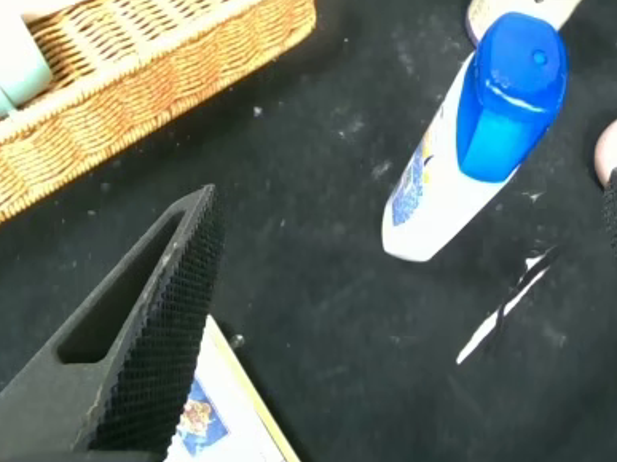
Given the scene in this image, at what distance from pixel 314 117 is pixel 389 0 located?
11.9 cm

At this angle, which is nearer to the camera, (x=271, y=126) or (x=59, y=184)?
(x=59, y=184)

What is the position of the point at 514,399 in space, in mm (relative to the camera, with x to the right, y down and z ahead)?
(121, 98, 291)

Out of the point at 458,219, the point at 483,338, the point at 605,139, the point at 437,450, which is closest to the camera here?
the point at 458,219

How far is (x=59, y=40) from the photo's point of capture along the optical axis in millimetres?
334

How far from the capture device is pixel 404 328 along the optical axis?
30.0 centimetres

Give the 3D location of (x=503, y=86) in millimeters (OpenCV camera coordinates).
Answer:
(65, -48, 165)

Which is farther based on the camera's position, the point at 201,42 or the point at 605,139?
the point at 605,139

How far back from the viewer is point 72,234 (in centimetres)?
30.4

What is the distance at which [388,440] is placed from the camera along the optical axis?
0.28 meters

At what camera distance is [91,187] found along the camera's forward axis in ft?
1.03

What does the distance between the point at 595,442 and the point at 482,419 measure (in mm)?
70

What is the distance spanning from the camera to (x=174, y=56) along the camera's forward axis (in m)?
0.28

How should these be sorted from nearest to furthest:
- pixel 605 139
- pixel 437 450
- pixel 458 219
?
pixel 458 219
pixel 437 450
pixel 605 139

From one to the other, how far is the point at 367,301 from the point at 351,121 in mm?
121

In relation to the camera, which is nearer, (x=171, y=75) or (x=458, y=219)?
(x=458, y=219)

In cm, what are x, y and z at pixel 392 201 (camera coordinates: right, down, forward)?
(5.0, -1.7, 29.7)

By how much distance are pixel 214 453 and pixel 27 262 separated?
0.14 m

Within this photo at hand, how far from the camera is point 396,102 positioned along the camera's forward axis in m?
0.35

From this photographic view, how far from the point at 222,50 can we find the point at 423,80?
14.0 centimetres

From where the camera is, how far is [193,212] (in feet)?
0.36

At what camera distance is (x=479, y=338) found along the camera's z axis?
30.1cm

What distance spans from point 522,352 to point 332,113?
19.4 centimetres
